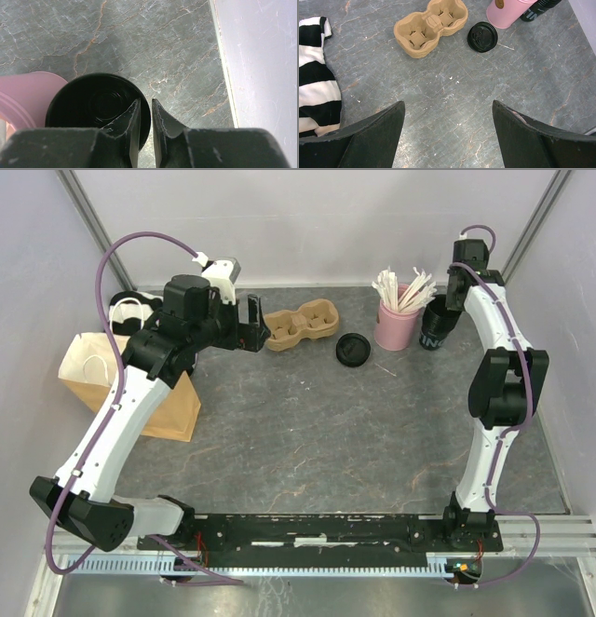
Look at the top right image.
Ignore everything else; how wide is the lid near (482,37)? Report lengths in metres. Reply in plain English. To fit around the lid near (482,37), the fingers should spread 0.102 m.
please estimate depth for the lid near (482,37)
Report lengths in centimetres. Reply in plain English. In camera coordinates, the lid near (482,37) has a depth of 48.4 cm.
